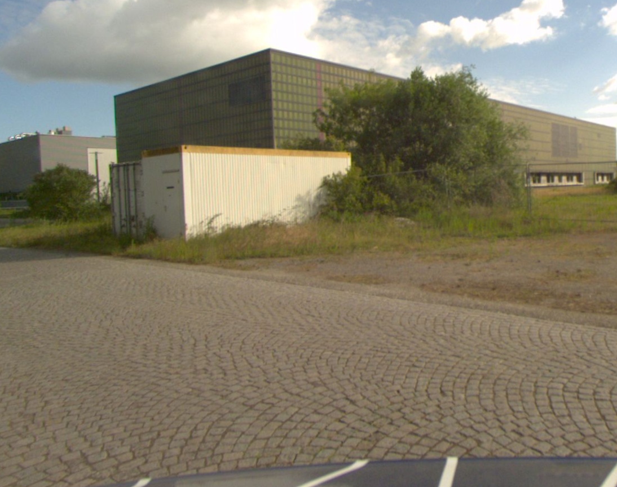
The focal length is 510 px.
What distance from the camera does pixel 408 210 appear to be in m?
18.8

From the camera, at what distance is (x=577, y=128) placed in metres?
63.6

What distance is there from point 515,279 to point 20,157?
75.2m

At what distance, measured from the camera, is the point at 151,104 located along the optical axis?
46.1 meters

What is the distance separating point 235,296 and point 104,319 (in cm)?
171

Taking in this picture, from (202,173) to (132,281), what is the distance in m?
5.07

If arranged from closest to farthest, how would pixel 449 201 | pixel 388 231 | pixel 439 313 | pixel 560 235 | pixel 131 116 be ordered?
pixel 439 313, pixel 560 235, pixel 388 231, pixel 449 201, pixel 131 116

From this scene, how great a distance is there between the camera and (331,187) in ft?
59.5

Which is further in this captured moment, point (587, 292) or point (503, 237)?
point (503, 237)

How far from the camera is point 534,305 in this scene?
6.52m

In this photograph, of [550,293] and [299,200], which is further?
[299,200]

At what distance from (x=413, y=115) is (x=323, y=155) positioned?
5.28 meters

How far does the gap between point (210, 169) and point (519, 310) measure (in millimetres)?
11056

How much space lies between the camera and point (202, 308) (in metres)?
8.15

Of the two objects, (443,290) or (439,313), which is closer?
(439,313)

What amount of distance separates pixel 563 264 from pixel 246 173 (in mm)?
9946

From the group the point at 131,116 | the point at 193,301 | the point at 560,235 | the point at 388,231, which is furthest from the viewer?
the point at 131,116

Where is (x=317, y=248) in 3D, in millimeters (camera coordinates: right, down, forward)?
(336, 104, 13147)

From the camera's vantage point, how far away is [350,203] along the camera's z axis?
1812cm

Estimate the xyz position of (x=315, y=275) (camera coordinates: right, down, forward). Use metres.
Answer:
(0.23, 0.60, 10.10)

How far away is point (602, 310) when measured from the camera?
5.82 m

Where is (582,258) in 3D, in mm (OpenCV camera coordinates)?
(5561, 366, 9512)

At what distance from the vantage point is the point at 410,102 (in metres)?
21.1
